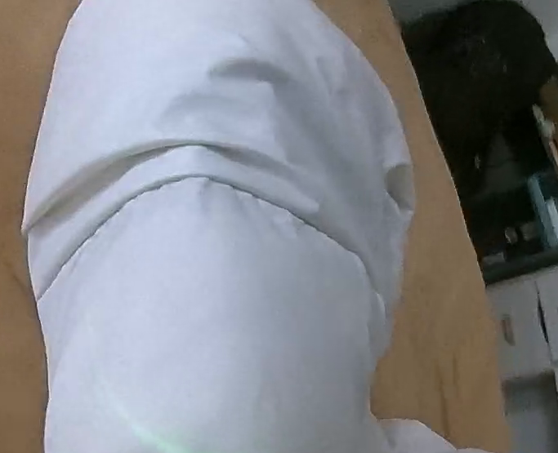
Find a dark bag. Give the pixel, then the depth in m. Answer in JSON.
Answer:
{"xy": [481, 63], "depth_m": 1.546}

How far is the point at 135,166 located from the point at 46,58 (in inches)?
8.22

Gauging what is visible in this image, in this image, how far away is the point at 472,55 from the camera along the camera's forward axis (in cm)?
156.4

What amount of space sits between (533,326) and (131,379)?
1710 millimetres

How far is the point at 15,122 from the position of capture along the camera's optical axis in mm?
214

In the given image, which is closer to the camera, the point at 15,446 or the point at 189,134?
the point at 189,134

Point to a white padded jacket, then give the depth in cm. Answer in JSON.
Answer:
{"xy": [203, 291], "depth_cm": 6.8}

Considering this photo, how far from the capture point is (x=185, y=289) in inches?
2.70

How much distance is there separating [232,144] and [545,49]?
181.8 centimetres

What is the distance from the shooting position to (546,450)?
4.861 ft

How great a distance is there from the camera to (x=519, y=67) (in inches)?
58.66

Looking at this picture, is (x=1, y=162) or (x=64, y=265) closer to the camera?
(x=64, y=265)

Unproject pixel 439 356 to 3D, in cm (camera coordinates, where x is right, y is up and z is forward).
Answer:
(17.5, -13.3, 51.6)

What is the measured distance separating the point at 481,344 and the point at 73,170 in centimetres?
68.6

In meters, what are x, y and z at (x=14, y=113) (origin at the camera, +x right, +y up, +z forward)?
(-0.123, 0.060, 0.215)

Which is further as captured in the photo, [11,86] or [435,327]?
[435,327]

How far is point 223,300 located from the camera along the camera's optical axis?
0.07 meters

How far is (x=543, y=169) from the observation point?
5.500 feet

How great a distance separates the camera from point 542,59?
1488 millimetres
